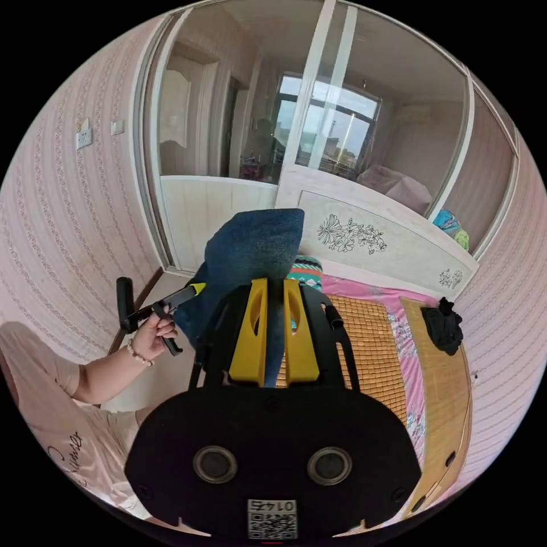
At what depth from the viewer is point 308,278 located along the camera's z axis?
27.49 inches

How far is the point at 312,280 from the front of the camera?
0.696 metres
